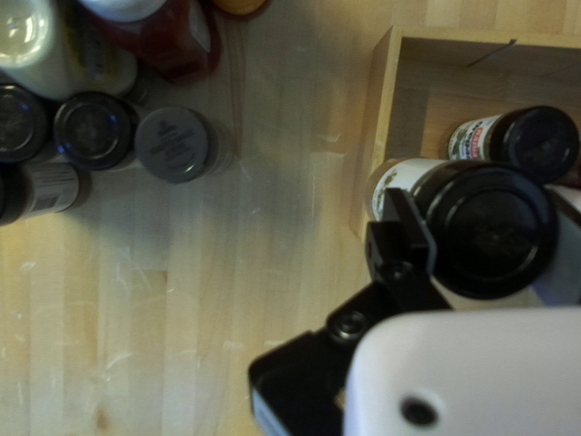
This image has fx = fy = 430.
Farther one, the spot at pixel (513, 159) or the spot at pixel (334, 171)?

the spot at pixel (334, 171)

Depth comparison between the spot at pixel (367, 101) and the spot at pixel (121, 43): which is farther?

the spot at pixel (367, 101)

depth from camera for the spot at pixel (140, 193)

353 millimeters

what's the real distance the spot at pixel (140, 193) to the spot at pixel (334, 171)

161 millimeters

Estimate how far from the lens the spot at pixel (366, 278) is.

366 millimeters

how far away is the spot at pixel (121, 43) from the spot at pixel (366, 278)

253 millimeters

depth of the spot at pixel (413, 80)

335 millimeters

